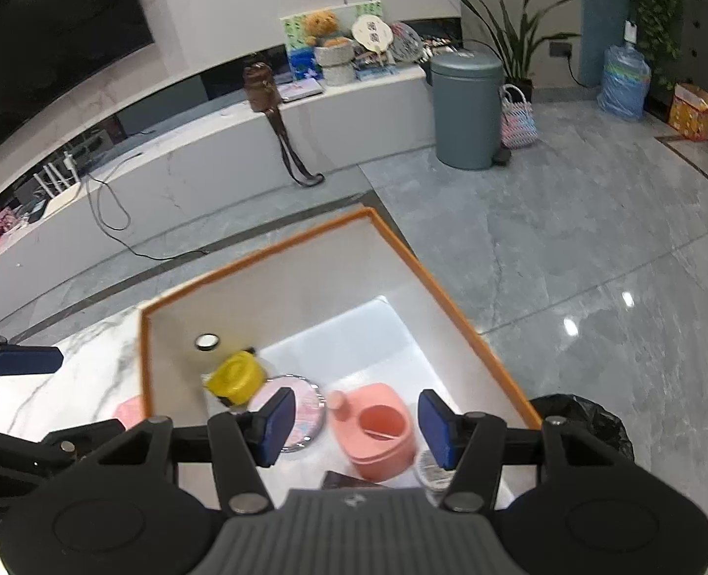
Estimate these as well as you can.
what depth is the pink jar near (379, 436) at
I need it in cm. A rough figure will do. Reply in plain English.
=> It's roughly 22 cm from the lens.
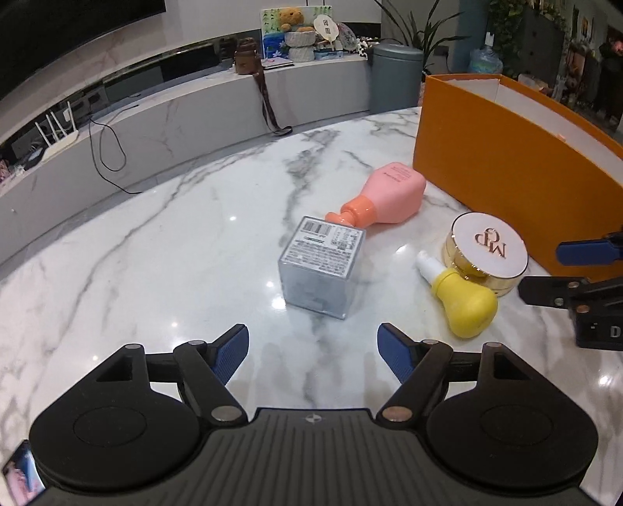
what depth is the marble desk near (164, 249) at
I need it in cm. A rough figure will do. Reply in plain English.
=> It's roughly 25 cm from the lens.
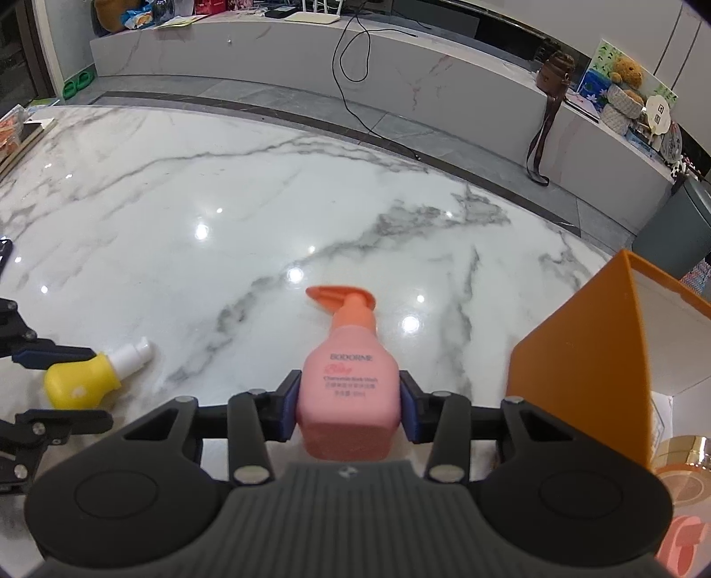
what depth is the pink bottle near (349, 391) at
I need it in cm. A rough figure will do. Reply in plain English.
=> It's roughly 11 cm from the lens.
